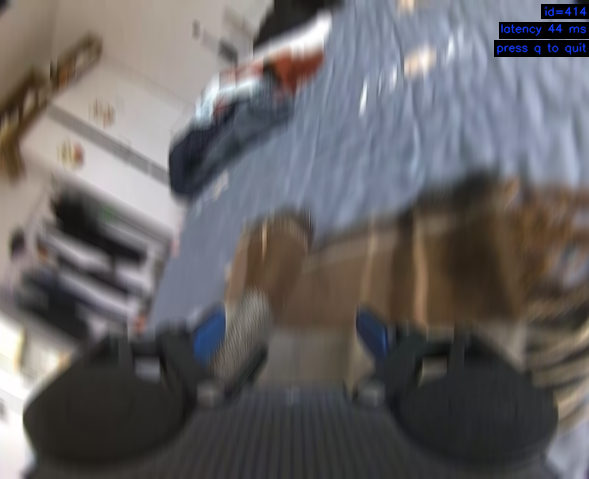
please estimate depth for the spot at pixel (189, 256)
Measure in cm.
approximately 65 cm
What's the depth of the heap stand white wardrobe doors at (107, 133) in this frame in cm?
approximately 167 cm
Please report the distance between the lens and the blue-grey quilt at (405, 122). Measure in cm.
approximately 27 cm
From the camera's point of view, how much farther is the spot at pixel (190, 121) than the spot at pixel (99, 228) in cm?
approximately 60 cm
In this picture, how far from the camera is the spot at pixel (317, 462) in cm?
approximately 4 cm
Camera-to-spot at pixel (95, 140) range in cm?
approximately 164 cm
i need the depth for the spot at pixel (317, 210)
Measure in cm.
approximately 32 cm
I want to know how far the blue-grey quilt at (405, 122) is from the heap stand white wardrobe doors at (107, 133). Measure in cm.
approximately 225 cm
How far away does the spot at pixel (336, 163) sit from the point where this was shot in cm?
approximately 34 cm
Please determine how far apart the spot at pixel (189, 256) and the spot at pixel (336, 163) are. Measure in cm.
approximately 46 cm
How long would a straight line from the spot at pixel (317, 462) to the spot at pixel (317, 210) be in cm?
approximately 30 cm
